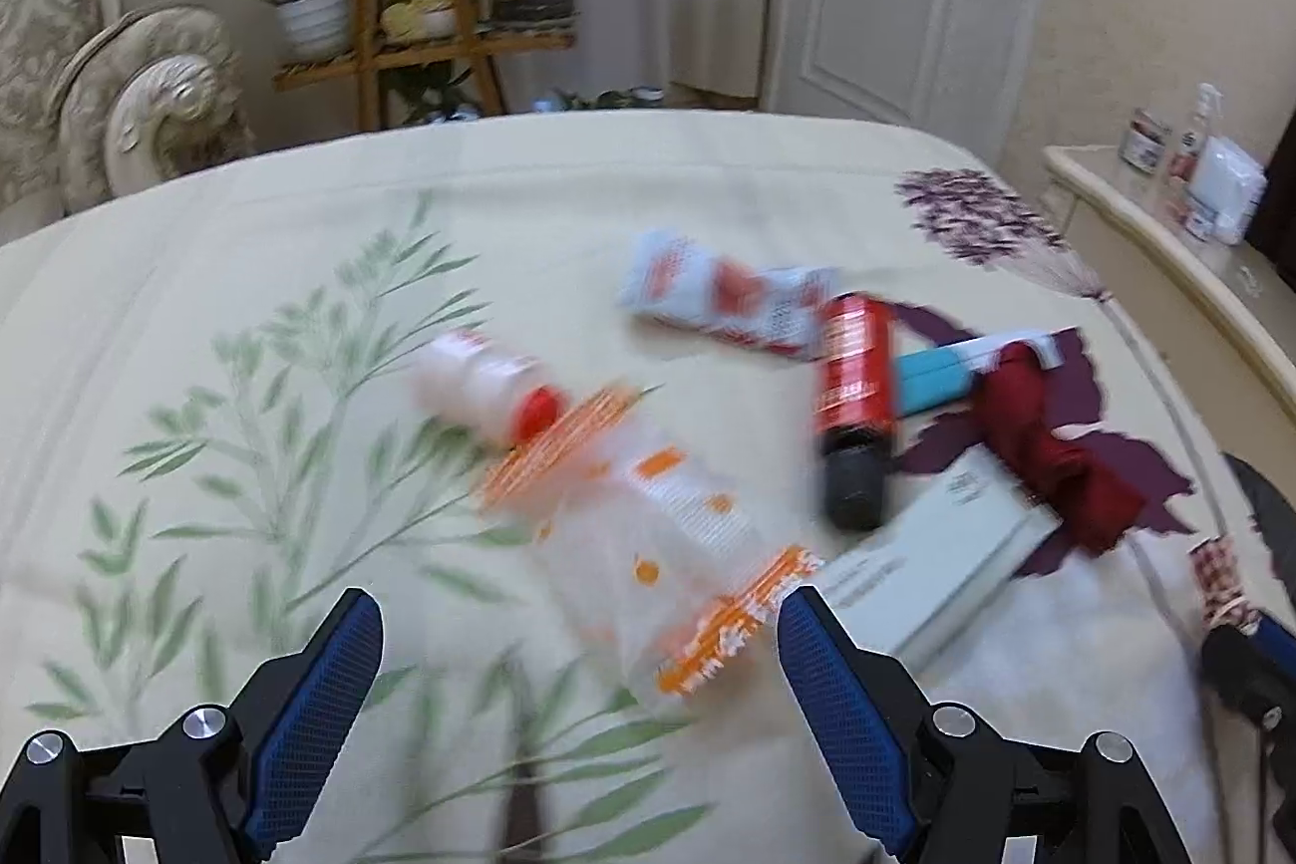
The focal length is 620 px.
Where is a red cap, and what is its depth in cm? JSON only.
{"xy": [543, 405], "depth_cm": 15.8}
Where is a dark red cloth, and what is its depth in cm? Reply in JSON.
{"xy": [1098, 508], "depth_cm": 12.9}
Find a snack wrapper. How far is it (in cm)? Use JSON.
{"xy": [677, 283], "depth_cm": 18.6}
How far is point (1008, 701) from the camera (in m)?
0.115
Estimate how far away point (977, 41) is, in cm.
103.3
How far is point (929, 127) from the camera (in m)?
1.306
